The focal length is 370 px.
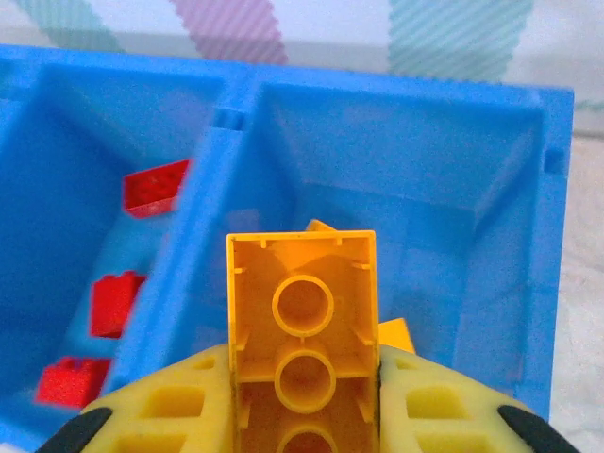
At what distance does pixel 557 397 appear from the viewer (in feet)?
0.70

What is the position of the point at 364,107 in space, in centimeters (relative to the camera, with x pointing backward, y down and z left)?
(-18.6, -6.1, -3.4)

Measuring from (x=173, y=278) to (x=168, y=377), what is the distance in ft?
0.31

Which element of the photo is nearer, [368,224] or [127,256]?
[368,224]

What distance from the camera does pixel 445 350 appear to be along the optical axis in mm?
230

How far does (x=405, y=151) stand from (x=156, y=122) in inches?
6.77

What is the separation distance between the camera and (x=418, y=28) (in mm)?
262

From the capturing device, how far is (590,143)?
26.0cm

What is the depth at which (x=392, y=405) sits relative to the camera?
6.8 cm

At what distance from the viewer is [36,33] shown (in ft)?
1.25

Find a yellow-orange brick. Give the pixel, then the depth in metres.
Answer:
(302, 311), 0.089 metres

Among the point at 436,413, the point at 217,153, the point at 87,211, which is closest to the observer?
the point at 436,413

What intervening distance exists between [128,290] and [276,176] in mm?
129

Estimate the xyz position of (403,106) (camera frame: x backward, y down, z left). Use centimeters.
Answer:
(-17.7, -5.8, -5.1)

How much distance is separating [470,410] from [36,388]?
0.30m

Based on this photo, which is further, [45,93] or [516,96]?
[45,93]

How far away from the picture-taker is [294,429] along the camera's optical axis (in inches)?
3.10

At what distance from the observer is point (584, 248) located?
237 millimetres
